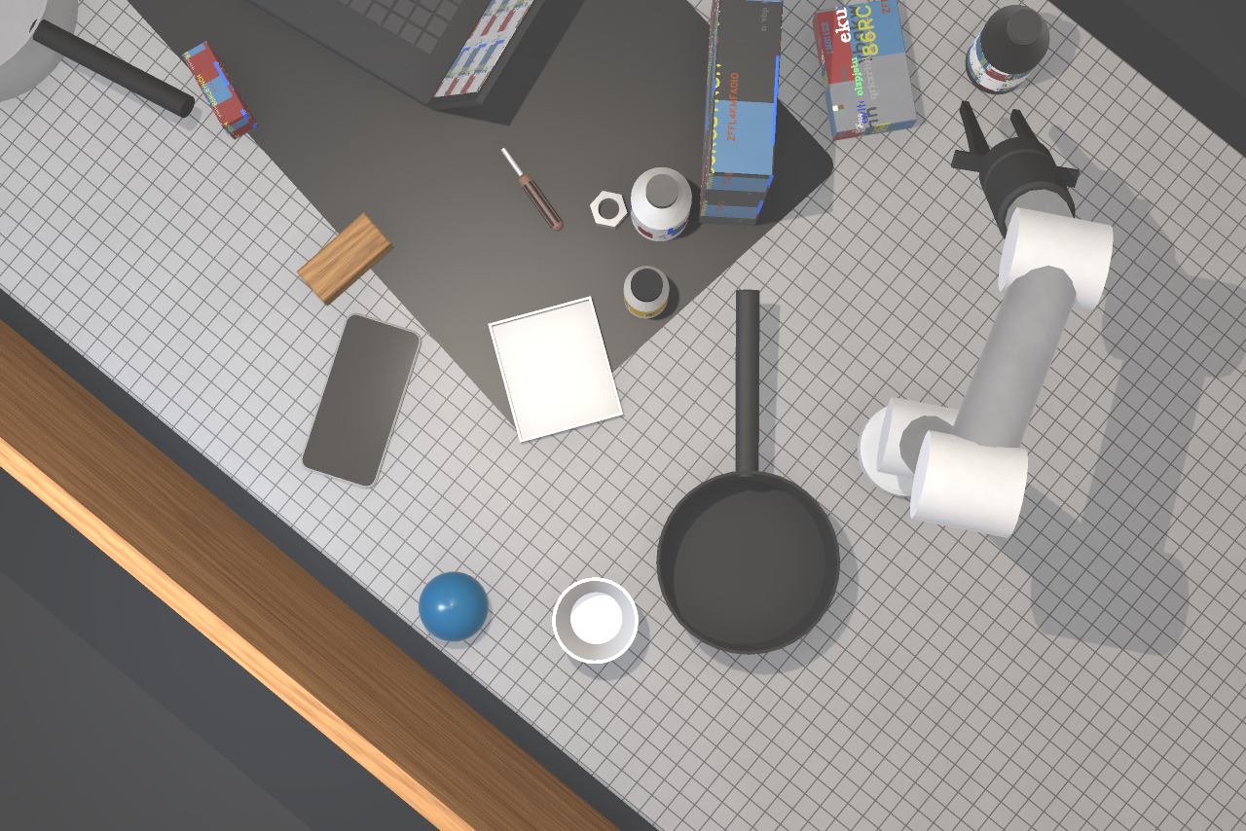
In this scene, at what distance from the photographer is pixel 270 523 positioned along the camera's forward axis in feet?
9.291

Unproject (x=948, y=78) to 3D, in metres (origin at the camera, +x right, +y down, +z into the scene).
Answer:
(0.319, -0.330, 2.164)

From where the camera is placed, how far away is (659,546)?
80.37 inches

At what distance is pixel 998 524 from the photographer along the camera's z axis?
1654 mm

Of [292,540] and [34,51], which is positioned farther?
[292,540]

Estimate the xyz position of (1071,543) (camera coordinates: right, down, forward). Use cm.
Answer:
(43.3, 12.4, 213.6)

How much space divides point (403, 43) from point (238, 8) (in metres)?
0.169

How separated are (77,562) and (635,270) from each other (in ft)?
3.549

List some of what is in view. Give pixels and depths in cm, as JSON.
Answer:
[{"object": "box", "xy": [740, 110], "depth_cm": 187.2}]

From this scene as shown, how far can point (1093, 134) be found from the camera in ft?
7.088

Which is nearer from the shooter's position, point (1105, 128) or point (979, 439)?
point (979, 439)

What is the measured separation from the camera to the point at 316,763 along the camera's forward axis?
281.3 cm

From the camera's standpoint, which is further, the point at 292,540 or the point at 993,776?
the point at 292,540

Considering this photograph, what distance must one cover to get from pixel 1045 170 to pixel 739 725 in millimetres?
632

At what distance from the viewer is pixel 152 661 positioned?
2821mm

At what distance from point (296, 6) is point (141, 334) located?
0.354 m

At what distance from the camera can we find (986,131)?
2.161 metres

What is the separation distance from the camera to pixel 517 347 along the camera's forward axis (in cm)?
214.5
